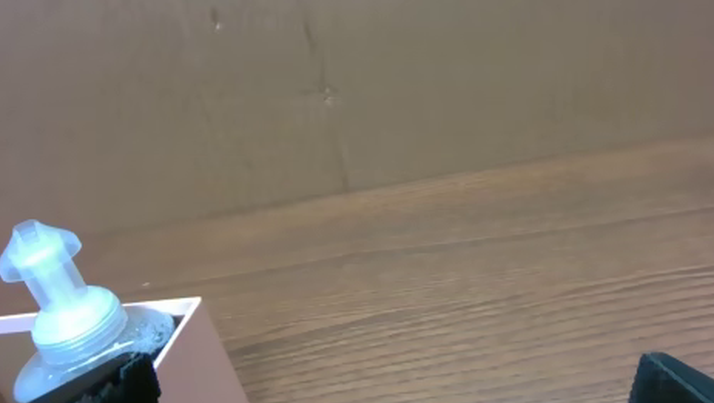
1. What distance is the spot at pixel (212,294) from the camera at? Use centimetres.
50.3 centimeters
2. What distance is the spot at pixel (705,382) from the camera at? Use centimetres.
7.5 centimeters
3. What distance is the spot at pixel (63,362) from the camera at? Use centimetres.
26.2 centimeters
4. What distance is the spot at pixel (468,278) from the camera at? Use centimetres.
42.8 centimeters
